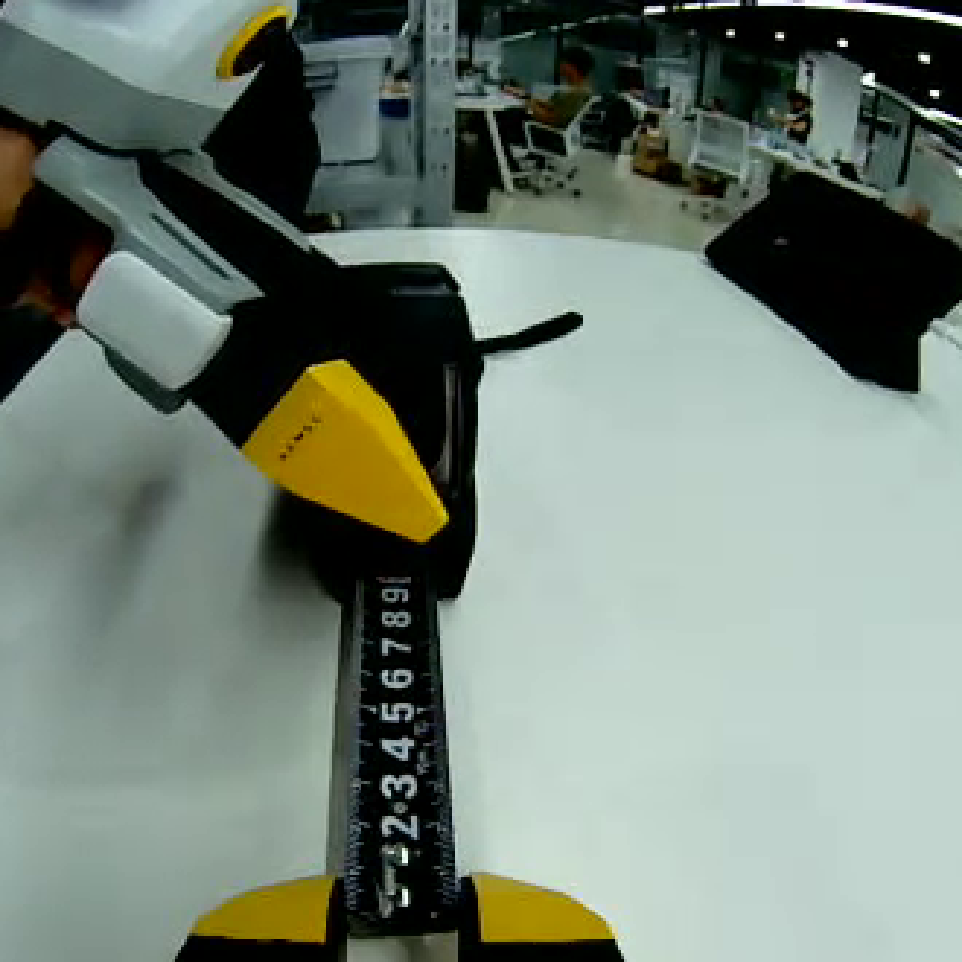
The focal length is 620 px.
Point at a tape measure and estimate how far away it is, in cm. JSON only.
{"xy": [400, 823], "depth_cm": 11.8}
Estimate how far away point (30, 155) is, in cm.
10.1
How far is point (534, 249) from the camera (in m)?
0.441
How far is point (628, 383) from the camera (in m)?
0.288
